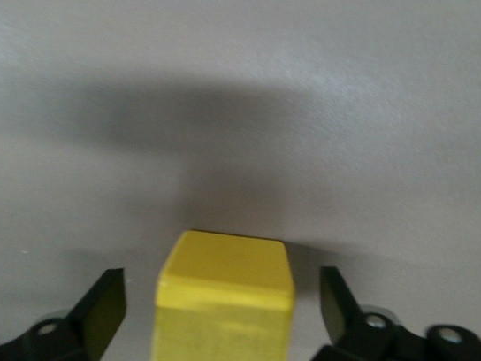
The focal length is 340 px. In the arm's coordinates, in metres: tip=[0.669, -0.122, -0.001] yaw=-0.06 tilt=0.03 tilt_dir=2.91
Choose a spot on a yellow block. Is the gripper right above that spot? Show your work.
Yellow block: at (224, 303)
Where the gripper would land: (222, 274)
Gap right in the image ~ 0.003 m
Gap up in the image ~ 0.009 m, after correcting for the viewing angle (in raw pixels, the point is below the landing spot)
Image right, in the arm's axes = (cos(yaw), sin(yaw)) = (cos(-0.06), sin(-0.06)) = (0.998, -0.060)
Image up, in the arm's axes = (-sin(yaw), cos(yaw)) = (0.060, 0.998)
Move = gap right * image right + gap up * image up = 0.003 * (0.998, -0.060) + 0.009 * (0.060, 0.998) = (0.004, 0.009) m
Goal = tip + move = (0.669, -0.122) + (0.004, 0.009) = (0.673, -0.113) m
Length of the move = sqrt(0.004**2 + 0.009**2) = 0.010 m
Lined up (within 0.02 m)? 0.010 < 0.02, so yes
